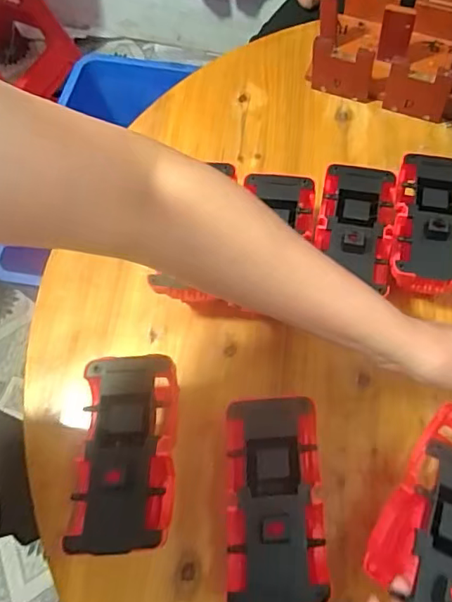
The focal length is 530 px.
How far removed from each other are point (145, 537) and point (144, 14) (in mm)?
1648

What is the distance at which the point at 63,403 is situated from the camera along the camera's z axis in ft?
1.959

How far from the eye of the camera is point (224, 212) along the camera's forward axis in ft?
1.083

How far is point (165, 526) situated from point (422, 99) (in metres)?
0.565

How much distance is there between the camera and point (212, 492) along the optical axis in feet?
1.811

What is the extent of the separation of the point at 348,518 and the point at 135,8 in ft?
5.429

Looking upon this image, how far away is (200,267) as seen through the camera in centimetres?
34.8

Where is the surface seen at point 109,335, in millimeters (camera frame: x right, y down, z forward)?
(-126, 32, 619)

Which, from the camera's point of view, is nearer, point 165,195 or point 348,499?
point 165,195

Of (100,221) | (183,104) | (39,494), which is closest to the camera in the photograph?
(100,221)

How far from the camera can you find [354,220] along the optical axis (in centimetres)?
53.5

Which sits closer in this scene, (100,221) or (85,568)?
(100,221)

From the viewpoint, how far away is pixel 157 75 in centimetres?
128.5

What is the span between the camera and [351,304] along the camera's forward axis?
0.365 m

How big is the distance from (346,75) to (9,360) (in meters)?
1.142

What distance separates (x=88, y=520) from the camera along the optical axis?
46.2 centimetres

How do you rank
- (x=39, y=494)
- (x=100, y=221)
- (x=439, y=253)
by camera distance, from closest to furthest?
(x=100, y=221) < (x=439, y=253) < (x=39, y=494)

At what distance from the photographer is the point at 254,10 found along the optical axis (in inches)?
58.00

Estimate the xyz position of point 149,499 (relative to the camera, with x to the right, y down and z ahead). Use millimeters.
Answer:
(-58, 154, 467)

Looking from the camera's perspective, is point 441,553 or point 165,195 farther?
point 441,553

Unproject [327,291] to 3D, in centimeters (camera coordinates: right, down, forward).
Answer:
(7.0, -0.8, 35.9)

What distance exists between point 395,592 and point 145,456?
219 mm

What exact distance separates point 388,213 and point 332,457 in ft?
0.833
